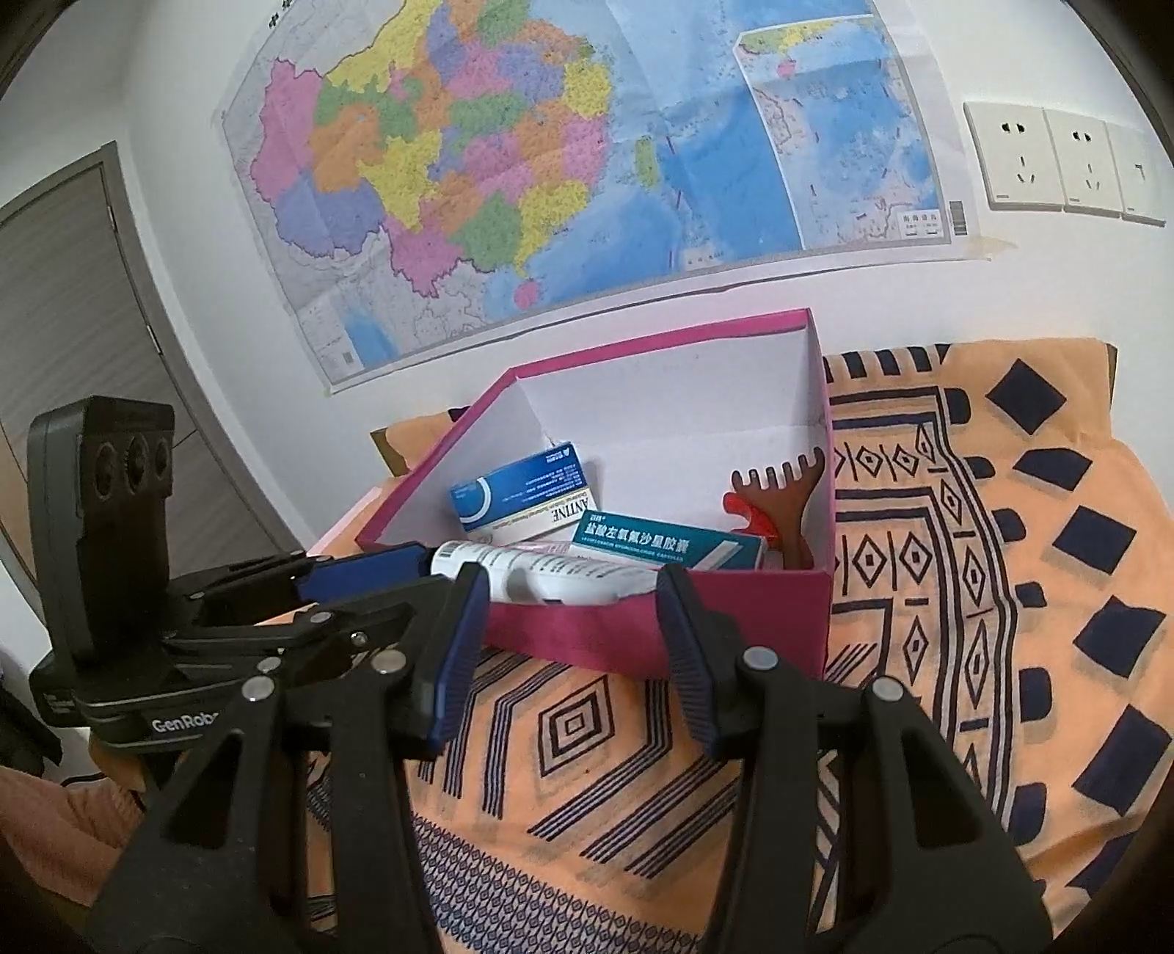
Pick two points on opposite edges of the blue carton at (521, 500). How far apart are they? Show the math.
True size ≈ 10.5 cm
Edge pixels: (462, 523), (584, 477)
Size in the image = √((584 − 462)² + (523 − 477)²) = 130 px
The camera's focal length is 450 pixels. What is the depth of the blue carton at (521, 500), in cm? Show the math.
Depth = focal length × true size / size in the image = 450 × 10.5 / 130 = 36.3 cm
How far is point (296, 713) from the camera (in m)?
0.063
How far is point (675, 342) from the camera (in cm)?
35.4
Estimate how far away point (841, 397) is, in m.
0.320
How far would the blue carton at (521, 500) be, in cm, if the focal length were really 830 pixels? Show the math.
Depth = focal length × true size / size in the image = 830 × 10.5 / 130 = 67.0 cm
